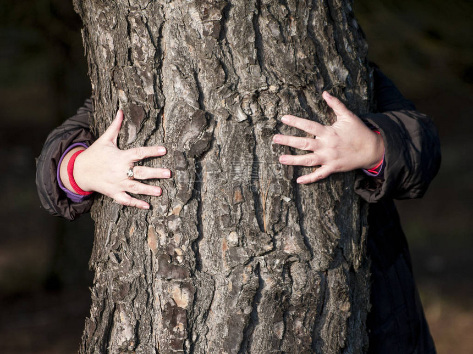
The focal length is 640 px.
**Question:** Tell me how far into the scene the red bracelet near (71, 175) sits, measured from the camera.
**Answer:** approx. 1.100 meters

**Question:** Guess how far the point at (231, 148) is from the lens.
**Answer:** approx. 1.000 meters

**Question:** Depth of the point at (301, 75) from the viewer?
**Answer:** approx. 1.008 meters

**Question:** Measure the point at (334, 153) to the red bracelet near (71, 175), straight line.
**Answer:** approx. 0.447 meters

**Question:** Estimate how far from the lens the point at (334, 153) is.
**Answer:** approx. 1.017 meters

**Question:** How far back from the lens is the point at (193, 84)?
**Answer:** approx. 0.992 meters

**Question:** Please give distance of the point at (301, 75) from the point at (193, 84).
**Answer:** approx. 0.169 meters

